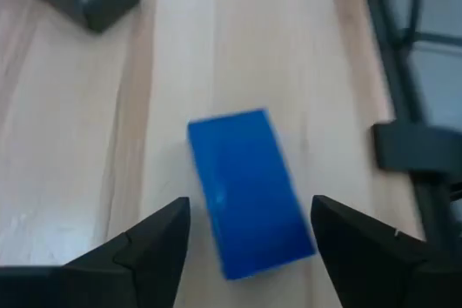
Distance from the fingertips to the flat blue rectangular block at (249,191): 7 millimeters.
